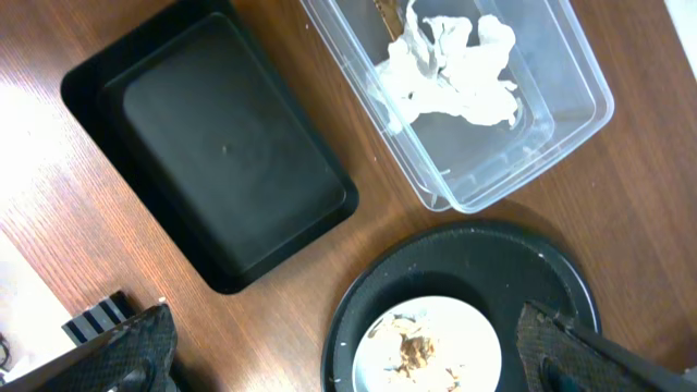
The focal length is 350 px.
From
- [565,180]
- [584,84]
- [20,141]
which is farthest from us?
[565,180]

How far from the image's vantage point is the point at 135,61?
37.1 centimetres

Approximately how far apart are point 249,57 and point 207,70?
0.048 meters

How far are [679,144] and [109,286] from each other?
2.393ft

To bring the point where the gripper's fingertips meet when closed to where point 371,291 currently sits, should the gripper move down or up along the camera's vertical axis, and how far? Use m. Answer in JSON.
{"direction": "down", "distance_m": 0.080}

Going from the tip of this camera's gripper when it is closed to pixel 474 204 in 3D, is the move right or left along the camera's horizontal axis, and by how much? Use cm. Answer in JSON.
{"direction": "right", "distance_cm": 11.8}

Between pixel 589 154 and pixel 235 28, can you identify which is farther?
pixel 589 154

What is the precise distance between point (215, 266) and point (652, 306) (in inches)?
22.96

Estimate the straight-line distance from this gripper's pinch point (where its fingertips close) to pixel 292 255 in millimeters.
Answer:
309

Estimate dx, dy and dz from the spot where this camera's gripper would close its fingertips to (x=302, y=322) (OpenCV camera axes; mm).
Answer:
(-56, 118, 332)

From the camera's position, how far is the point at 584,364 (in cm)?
7.0

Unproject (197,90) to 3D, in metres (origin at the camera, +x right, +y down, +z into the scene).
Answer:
(-0.166, -0.116, 0.384)

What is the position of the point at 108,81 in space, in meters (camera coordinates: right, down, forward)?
(-0.255, -0.123, 0.370)

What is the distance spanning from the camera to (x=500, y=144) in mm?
429

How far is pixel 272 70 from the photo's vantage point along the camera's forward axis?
38.2 cm

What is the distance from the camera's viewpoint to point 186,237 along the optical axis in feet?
1.293

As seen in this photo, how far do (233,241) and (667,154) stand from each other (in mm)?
565

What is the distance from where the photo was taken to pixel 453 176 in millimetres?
427

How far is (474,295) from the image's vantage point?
1.465ft

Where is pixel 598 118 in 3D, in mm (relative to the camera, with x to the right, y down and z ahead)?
(238, -76, 335)

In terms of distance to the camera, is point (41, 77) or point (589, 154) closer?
point (41, 77)

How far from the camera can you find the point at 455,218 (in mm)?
436

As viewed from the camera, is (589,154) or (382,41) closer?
(382,41)

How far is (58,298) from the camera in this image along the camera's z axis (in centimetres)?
39.0

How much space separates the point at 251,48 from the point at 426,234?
0.291m

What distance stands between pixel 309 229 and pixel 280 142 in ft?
0.345

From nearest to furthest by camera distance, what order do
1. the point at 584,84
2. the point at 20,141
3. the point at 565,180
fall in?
the point at 584,84, the point at 20,141, the point at 565,180
